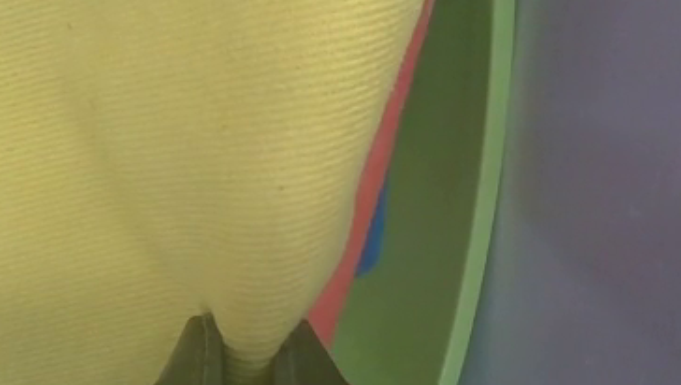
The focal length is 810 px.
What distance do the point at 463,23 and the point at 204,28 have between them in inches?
6.83

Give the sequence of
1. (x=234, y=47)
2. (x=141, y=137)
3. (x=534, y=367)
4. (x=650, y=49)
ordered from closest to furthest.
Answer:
(x=234, y=47) < (x=141, y=137) < (x=650, y=49) < (x=534, y=367)

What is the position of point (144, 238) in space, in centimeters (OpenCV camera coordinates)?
(-3.9, 0.9, 15.9)

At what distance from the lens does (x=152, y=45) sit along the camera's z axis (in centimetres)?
13.7

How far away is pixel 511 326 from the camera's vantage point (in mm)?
287

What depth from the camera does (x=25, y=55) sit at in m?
0.154

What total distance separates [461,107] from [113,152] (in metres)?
0.159

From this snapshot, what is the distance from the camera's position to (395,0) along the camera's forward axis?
108mm

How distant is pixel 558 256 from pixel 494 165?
39 mm

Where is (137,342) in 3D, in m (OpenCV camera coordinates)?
(-0.042, 0.031, 0.164)

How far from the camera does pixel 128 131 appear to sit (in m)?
0.149

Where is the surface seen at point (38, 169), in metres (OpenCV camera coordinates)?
(-0.061, -0.005, 0.158)

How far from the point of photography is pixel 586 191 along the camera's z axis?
0.254 meters

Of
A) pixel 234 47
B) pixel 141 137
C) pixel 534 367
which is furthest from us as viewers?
pixel 534 367

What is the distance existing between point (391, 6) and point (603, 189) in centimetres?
15.8

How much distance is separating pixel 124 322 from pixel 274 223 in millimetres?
59

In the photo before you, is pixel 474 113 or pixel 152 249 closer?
pixel 152 249

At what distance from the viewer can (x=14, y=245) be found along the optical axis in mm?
157

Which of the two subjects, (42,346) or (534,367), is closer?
(42,346)

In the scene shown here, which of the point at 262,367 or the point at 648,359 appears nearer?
the point at 262,367

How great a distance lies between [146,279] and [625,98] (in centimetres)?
14.9

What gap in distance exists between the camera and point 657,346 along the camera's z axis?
234 millimetres

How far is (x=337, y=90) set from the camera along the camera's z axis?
112mm
